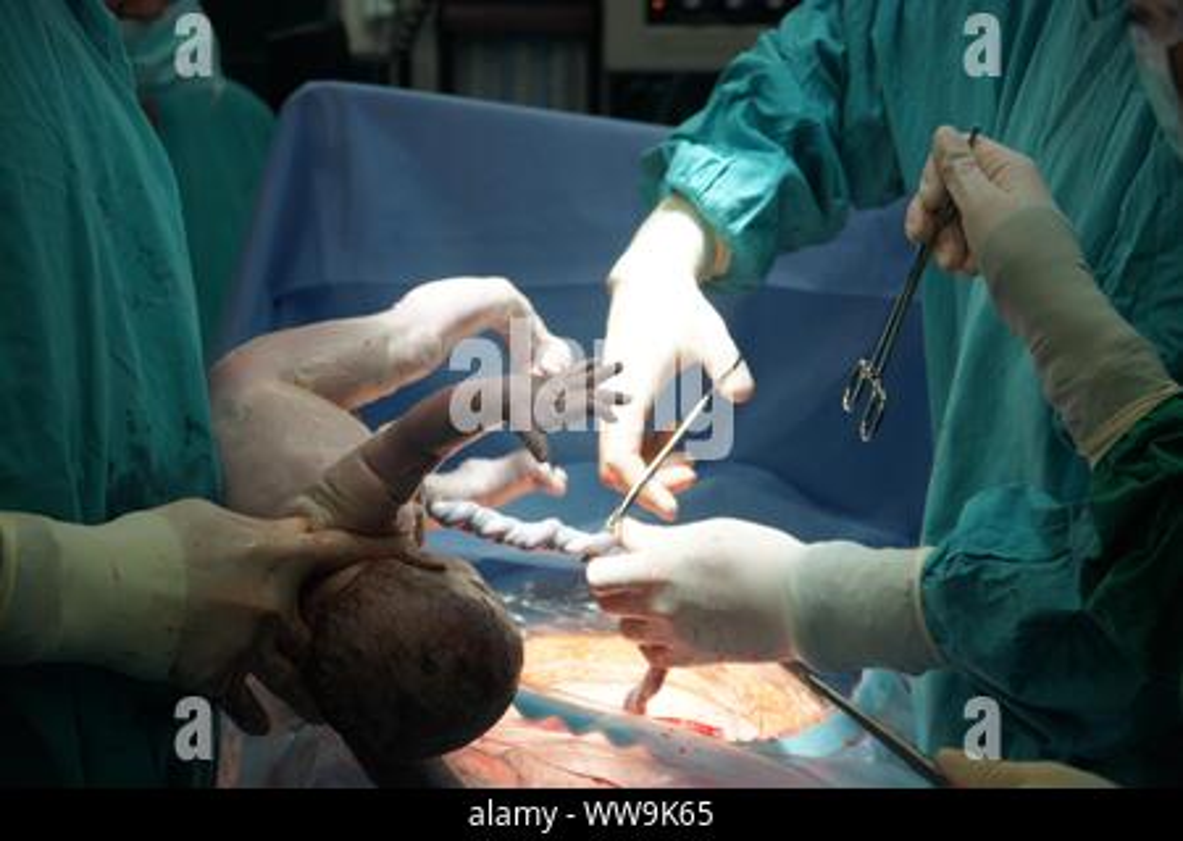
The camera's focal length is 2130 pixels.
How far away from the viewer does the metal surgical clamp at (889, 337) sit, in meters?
approximately 1.140 meters
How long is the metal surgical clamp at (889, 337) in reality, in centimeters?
approximately 18.0 centimeters
